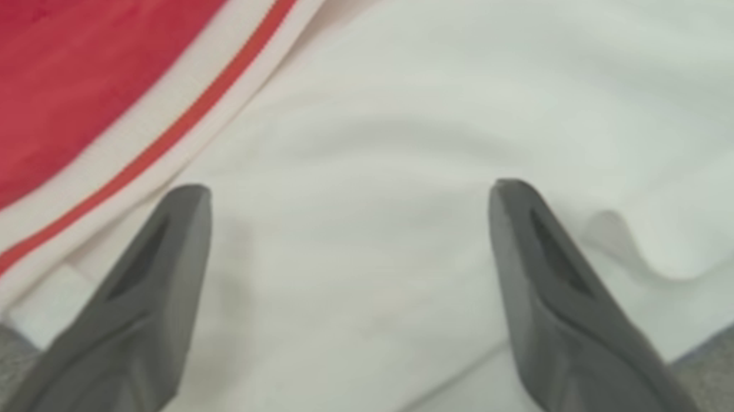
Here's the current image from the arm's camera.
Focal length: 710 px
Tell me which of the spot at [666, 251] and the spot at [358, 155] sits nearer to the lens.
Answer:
the spot at [666, 251]
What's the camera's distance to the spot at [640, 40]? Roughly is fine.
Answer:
0.13 meters
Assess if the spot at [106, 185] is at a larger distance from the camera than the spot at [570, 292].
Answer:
yes
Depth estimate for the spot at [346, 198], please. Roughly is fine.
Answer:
0.13 meters
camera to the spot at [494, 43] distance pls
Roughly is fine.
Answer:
0.14 meters
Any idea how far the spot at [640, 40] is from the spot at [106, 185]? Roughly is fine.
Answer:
0.11 meters
